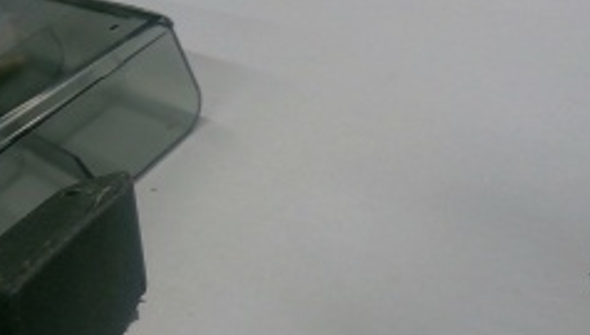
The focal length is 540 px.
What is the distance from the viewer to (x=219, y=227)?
19.6 centimetres

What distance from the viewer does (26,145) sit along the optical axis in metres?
0.189

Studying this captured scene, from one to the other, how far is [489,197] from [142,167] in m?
0.139

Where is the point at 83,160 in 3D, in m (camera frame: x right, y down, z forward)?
(-0.079, -0.002, 0.209)

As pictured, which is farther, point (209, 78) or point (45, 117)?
point (209, 78)

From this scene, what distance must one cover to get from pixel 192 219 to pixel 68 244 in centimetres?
12.7

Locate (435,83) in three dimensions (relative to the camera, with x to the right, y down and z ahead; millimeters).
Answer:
(59, -35, 223)

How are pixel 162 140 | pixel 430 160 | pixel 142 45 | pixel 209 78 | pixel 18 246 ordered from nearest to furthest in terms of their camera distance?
pixel 18 246 < pixel 430 160 < pixel 142 45 < pixel 162 140 < pixel 209 78

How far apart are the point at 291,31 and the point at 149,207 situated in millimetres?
124

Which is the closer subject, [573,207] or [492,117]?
[573,207]

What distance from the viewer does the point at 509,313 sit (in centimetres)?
14.2

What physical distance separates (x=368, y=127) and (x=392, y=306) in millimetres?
82

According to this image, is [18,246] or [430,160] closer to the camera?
[18,246]

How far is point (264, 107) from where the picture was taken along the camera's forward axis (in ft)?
0.792

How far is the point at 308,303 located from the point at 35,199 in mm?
108

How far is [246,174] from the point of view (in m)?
0.213

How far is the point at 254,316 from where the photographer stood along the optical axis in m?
0.164

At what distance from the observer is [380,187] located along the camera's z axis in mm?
189

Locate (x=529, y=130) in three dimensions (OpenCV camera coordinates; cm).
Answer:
(8.4, -1.3, 18.9)

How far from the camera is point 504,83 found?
21.1cm

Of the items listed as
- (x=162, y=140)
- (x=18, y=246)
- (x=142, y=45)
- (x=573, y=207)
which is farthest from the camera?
(x=162, y=140)

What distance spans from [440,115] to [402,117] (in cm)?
1.4

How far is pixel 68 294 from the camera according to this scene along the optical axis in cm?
7.6
